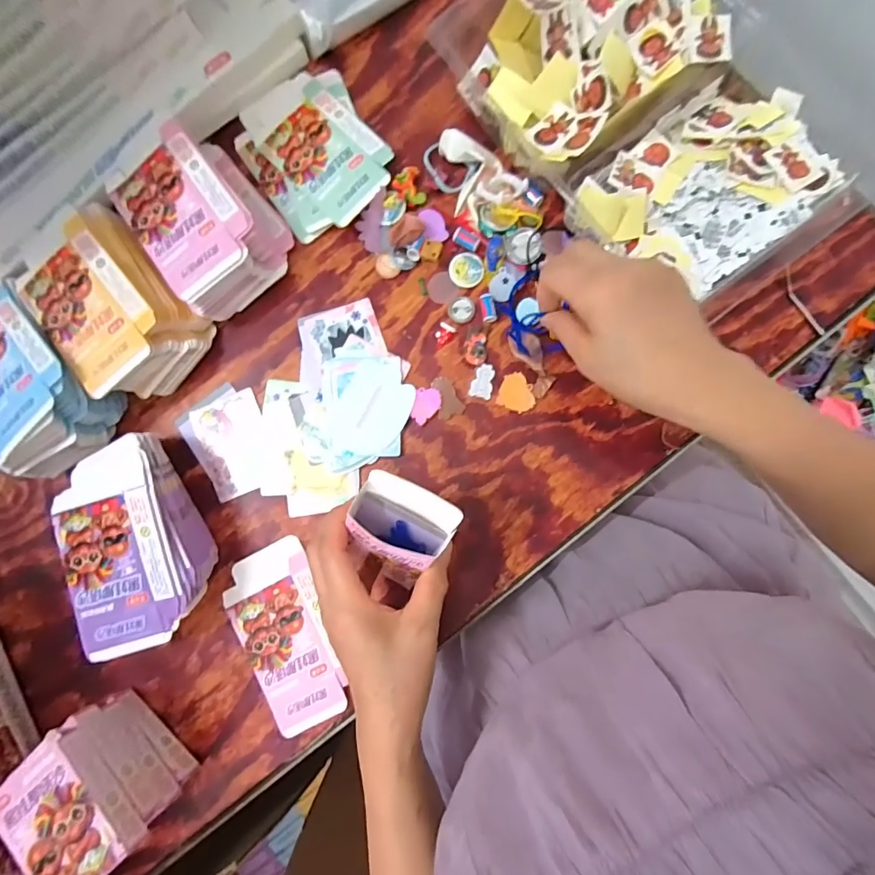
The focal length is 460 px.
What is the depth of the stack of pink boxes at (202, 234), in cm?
40.0
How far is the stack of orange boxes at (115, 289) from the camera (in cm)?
40.1
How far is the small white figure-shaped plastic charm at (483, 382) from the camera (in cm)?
39.6
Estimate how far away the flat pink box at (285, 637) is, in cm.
39.1
